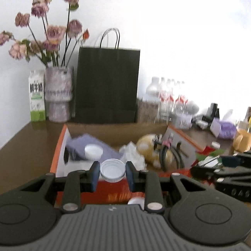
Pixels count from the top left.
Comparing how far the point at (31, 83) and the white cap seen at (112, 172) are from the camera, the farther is the point at (31, 83).
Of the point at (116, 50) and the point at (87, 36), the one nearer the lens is the point at (87, 36).
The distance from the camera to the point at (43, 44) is 38.3 cm.
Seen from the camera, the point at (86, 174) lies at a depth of 10.1 cm.
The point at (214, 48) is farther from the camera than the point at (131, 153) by 33.7 cm.
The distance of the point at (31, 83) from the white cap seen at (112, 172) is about 58.4 cm.
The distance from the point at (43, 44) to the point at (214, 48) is 92.1 cm.
